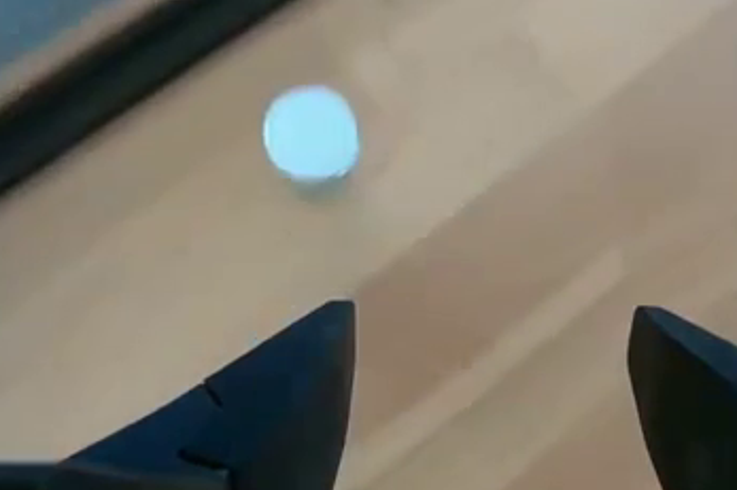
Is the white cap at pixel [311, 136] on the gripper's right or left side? For alignment with the white cap at pixel [311, 136], the direction of travel is left.
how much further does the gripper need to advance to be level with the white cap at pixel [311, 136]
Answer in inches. Only counting the approach direction, the white cap at pixel [311, 136] is forward of the fingertip plane by 3.8 in.
